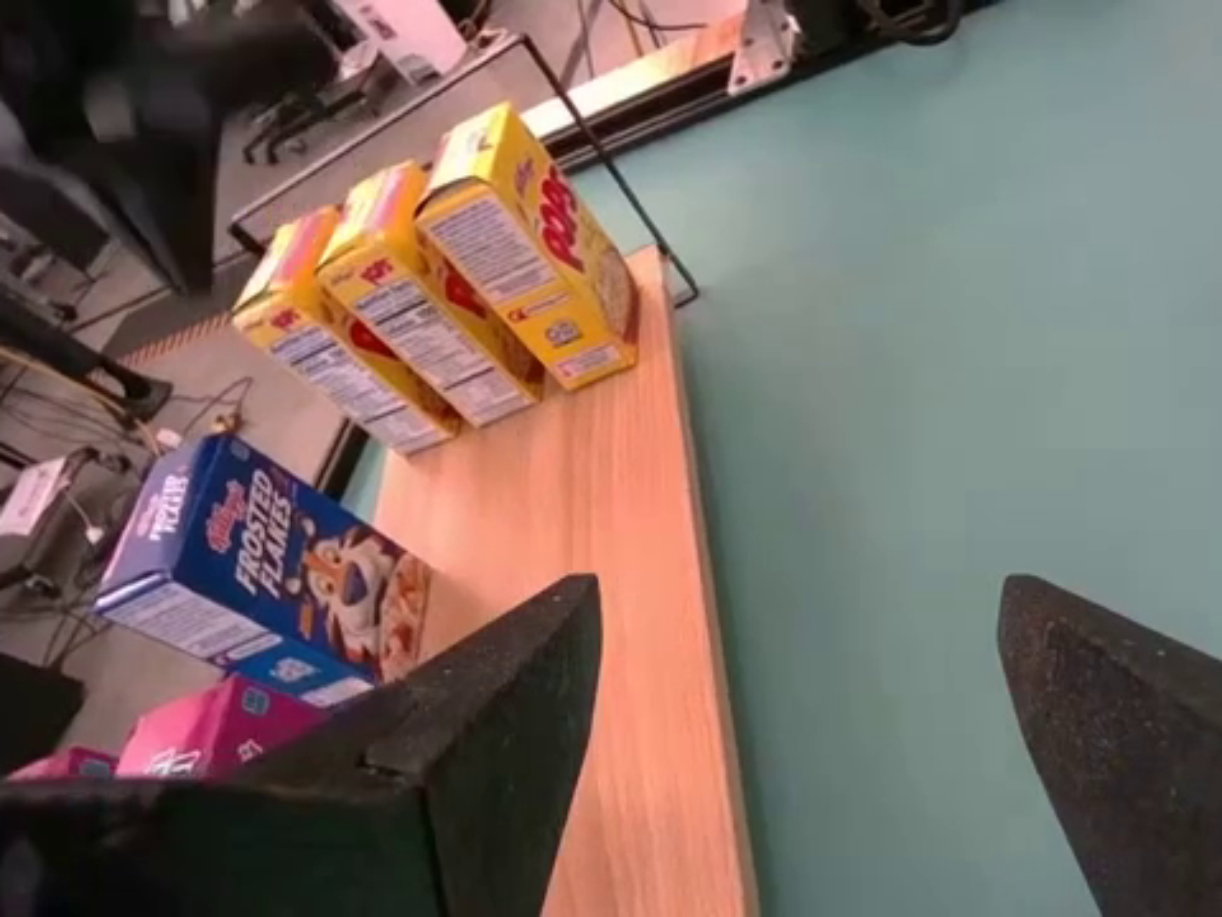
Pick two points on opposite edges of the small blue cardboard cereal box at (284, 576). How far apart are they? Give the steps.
Actual size ≈ 12.5 cm
Opposite edges: (134, 512), (420, 634)
Size in pixels = sqrt((420 - 134)^2 + (634 - 512)^2) = 311 px
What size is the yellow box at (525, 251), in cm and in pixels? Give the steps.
Actual size ≈ 13.1 cm
Opposite edges: (444, 139), (612, 370)
Size in pixels = sqrt((612 - 444)^2 + (370 - 139)^2) = 286 px
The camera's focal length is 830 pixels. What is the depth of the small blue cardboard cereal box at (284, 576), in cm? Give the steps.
Depth = focal length * actual size / size in pixels = 830 * 12.5 / 311 = 33.4 cm
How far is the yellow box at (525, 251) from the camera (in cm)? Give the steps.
Depth = focal length * actual size / size in pixels = 830 * 13.1 / 286 = 38.0 cm
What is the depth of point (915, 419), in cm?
37.9
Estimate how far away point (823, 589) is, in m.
0.350
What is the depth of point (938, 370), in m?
0.389
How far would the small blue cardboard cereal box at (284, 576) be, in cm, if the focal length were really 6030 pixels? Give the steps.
Depth = focal length * actual size / size in pixels = 6030 * 12.5 / 311 = 242.4 cm
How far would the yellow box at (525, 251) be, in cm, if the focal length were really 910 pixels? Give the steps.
Depth = focal length * actual size / size in pixels = 910 * 13.1 / 286 = 41.7 cm
